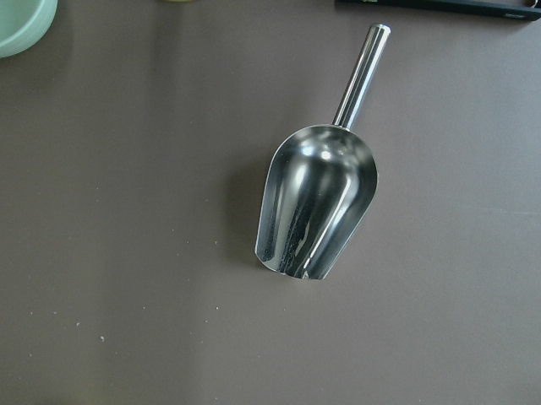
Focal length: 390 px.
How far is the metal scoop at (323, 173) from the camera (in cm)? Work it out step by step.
True span ≈ 23.7 cm
Edge pixels: (290, 275), (373, 25)
Span in pixels = √((373 - 290)² + (275 - 25)²) = 263 px
Distance from the camera = focal length × true span / span in pixels = 390 × 23.7 / 263 = 35.1 cm
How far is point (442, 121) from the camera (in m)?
0.394
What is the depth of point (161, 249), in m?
0.381
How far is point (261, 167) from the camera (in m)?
0.387
